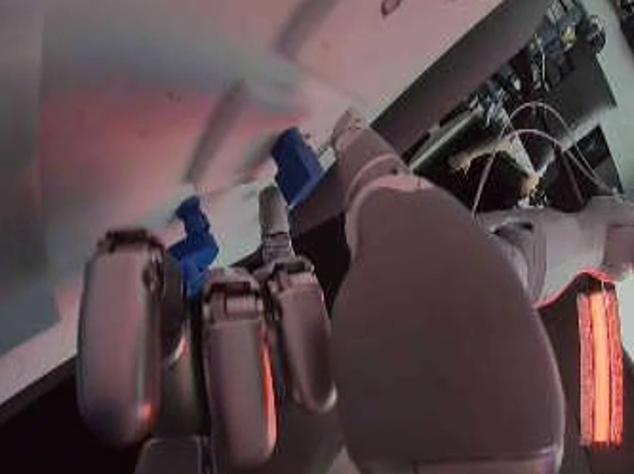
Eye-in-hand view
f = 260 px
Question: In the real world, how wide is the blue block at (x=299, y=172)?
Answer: Just about 2.2 cm.

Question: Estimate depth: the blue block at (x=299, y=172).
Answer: Close to 12.1 cm.

